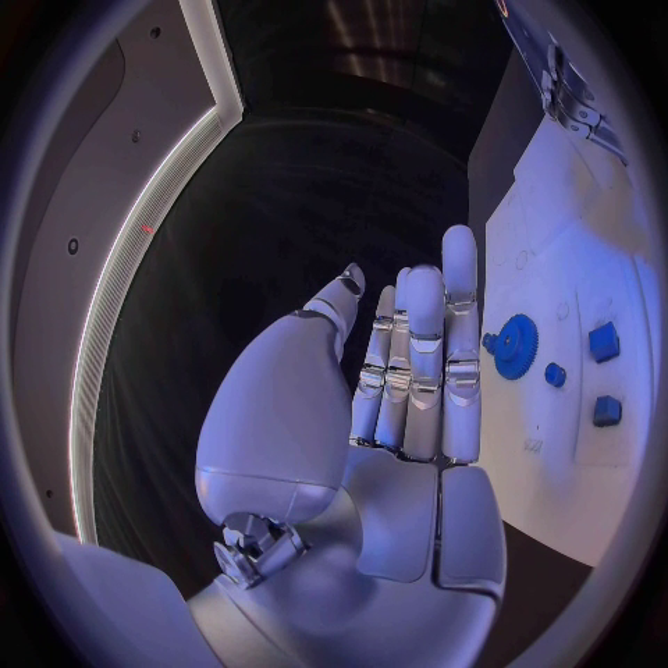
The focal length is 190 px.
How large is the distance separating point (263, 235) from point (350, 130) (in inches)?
28.65

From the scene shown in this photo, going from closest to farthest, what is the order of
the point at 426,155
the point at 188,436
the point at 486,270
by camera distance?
the point at 486,270, the point at 188,436, the point at 426,155

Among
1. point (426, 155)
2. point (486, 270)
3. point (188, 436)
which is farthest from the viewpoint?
point (426, 155)

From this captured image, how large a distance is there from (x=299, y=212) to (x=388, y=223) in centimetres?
36.6

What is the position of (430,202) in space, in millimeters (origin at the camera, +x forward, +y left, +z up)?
(681, -406, 456)

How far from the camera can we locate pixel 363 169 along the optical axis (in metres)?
0.754

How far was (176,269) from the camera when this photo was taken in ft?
2.396

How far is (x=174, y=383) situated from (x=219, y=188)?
85.8cm

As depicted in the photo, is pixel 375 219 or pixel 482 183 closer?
pixel 482 183

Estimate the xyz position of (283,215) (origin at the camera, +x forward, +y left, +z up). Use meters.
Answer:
(0.728, 0.225, 0.408)

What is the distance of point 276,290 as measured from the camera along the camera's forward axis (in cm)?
65.0

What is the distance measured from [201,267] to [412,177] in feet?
3.349

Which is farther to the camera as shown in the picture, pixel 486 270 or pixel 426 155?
pixel 426 155

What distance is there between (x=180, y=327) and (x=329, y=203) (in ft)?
2.506

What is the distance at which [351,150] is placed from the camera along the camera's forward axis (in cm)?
79.3

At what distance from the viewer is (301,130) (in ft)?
2.921

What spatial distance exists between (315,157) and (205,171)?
80.0 centimetres

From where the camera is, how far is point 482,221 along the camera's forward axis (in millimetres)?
288

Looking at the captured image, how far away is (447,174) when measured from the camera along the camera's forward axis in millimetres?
708

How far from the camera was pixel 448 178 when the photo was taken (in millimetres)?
701

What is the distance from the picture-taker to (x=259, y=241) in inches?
27.85

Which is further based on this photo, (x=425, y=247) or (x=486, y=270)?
(x=425, y=247)

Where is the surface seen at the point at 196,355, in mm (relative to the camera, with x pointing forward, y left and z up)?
(621, 542, -64)
